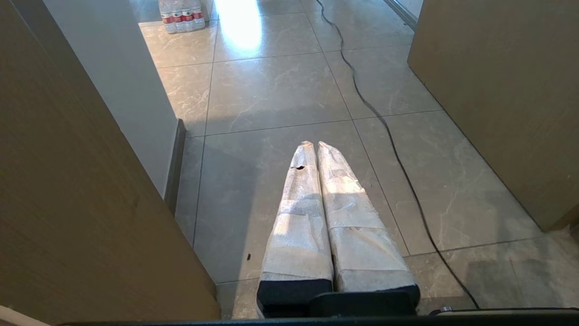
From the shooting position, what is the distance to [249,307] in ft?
2.416

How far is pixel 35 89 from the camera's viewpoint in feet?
0.778

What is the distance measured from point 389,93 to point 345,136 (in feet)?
1.229

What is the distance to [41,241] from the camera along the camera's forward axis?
0.222 meters

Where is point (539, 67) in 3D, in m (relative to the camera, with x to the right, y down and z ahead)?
(0.669, -0.275, 0.794)

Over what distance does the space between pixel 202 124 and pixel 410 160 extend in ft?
2.730

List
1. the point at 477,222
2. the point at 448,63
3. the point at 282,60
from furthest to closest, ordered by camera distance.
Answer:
the point at 282,60 → the point at 448,63 → the point at 477,222

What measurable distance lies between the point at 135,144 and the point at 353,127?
0.796 meters

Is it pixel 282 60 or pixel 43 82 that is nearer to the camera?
pixel 43 82

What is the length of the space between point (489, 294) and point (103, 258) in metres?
0.848

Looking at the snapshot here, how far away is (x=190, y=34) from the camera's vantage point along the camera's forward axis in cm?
186.3

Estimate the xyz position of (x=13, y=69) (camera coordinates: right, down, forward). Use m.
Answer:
(-0.206, -0.075, 0.219)

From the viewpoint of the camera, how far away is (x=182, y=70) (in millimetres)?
1558

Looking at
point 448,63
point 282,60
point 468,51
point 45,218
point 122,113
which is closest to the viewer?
point 45,218

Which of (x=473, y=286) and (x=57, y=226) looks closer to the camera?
(x=57, y=226)

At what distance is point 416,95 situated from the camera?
52.68 inches

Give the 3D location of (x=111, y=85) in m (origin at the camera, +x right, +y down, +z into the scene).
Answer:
(-0.409, -0.192, 0.672)

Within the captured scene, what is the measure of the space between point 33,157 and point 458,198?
3.378ft

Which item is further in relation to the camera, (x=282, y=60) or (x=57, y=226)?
(x=282, y=60)

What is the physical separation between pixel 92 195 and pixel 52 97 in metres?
0.097

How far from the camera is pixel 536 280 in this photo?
0.762 m

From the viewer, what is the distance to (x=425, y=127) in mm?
1183

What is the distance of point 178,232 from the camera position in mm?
536
